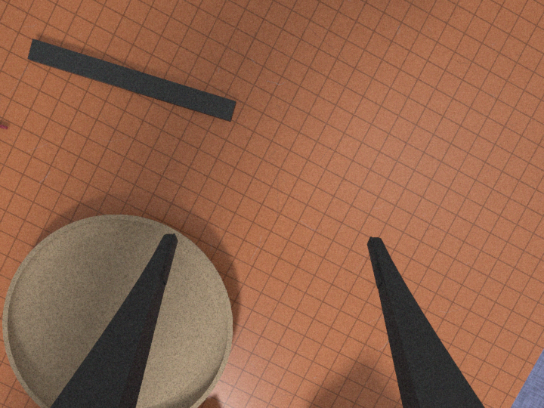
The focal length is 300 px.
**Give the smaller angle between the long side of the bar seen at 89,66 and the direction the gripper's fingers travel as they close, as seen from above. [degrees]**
16°

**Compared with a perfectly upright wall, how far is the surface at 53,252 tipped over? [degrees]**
64°

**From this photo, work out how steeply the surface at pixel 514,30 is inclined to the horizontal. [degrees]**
0°

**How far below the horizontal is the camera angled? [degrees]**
87°

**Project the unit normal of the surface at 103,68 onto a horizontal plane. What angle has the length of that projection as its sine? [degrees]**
0°

